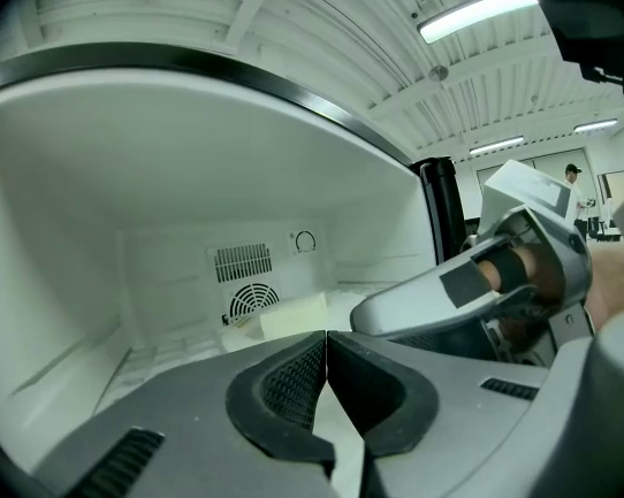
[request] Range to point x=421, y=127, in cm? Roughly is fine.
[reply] Roughly 369 cm
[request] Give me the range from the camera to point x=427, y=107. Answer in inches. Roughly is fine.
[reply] Roughly 114 in
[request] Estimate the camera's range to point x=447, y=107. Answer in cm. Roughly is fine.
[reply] Roughly 275 cm
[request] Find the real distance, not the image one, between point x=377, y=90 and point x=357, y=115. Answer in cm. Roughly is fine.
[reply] Roughly 74 cm
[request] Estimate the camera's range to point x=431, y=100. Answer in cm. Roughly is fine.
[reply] Roughly 265 cm
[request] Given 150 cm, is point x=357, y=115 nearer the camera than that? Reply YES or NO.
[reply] NO
